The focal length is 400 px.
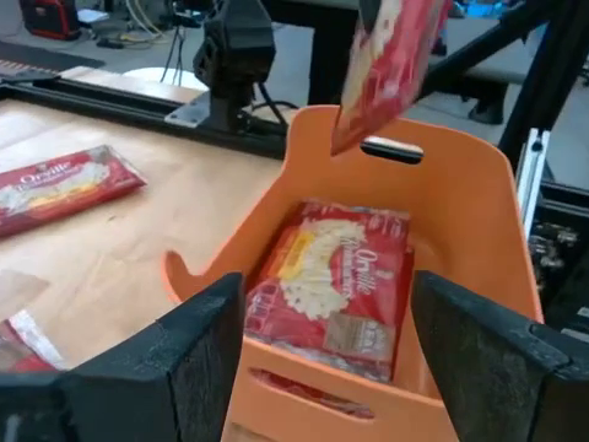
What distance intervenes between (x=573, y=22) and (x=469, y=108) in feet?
10.237

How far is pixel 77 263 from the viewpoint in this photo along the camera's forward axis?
13.77 inches

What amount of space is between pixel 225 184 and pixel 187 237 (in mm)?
101

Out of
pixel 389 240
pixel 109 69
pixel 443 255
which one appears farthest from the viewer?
pixel 109 69

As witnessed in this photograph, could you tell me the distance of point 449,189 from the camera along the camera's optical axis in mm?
370

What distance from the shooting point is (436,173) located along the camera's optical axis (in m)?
0.372

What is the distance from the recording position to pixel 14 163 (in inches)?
18.52

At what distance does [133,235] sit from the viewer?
38.6 cm

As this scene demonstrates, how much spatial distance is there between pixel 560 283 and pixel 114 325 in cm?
51.0

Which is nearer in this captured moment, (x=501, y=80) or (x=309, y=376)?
(x=309, y=376)

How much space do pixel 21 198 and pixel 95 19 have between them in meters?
4.372

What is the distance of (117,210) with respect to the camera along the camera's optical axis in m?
0.414

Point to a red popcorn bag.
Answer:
[334,283]

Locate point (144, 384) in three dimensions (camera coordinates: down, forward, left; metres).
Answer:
(0.021, 0.051, 0.020)

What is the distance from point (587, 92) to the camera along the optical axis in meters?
3.791

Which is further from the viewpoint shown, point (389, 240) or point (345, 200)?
point (345, 200)

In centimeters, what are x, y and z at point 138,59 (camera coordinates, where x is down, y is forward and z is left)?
(-140.6, 345.8, 136.4)

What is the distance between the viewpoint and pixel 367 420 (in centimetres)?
17.9
